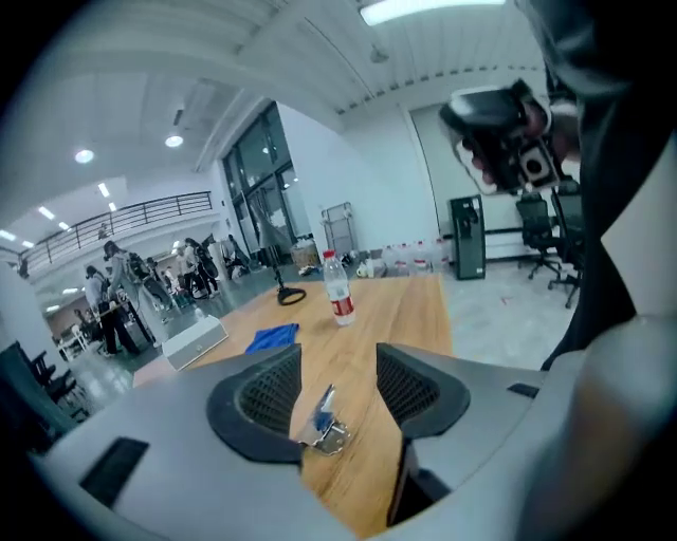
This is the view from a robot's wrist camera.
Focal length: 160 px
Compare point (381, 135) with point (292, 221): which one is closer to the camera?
point (381, 135)

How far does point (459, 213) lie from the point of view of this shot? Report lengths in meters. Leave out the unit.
1.71

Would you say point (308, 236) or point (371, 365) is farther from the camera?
point (308, 236)

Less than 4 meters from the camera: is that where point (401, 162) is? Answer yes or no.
Yes.

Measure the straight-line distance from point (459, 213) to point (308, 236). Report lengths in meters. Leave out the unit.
3.06

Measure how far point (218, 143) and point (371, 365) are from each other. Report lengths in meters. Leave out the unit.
6.11

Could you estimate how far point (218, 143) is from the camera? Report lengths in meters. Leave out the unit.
3.28

